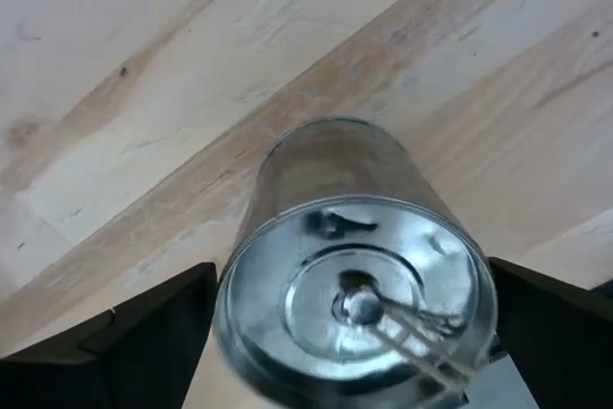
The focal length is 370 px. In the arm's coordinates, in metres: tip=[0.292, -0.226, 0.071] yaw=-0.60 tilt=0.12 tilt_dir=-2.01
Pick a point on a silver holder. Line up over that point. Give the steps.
Silver holder: at (353, 261)
Going straight down, the gripper lands at: (344, 272)
Error right in the image ≈ 0.000 m
Error up in the image ≈ 0.012 m
Image right, in the arm's axes = (cos(yaw), sin(yaw)) = (cos(-0.60), sin(-0.60)) = (0.825, -0.565)
Image up, in the arm's axes = (-sin(yaw), cos(yaw)) = (0.565, 0.825)
Move = error right * image right + error up * image up = 0.000 * (0.825, -0.565) + 0.012 * (0.565, 0.825) = (0.007, 0.010) m
Target = tip + move = (0.292, -0.226) + (0.007, 0.010) = (0.299, -0.216) m
Length of the move = sqrt(0.007^2 + 0.010^2) = 0.012 m
Lined up to begin with (within 0.02 m)? 0.012 < 0.02, so yes
